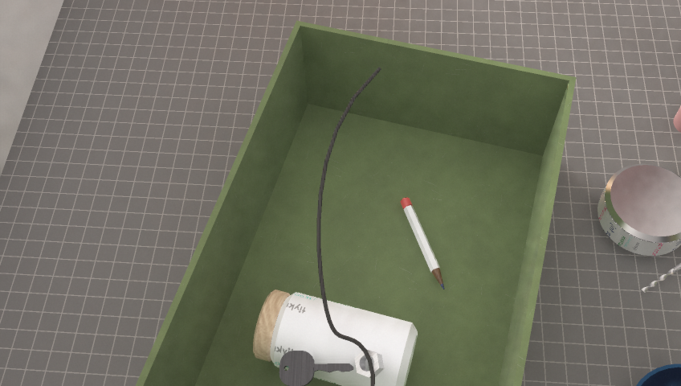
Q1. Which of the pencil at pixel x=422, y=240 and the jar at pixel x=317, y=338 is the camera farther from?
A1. pencil

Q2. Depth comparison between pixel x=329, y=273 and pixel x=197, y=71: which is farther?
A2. pixel x=197, y=71

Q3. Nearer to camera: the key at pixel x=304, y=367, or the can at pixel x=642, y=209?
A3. key

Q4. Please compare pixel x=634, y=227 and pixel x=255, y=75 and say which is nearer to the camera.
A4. pixel x=634, y=227

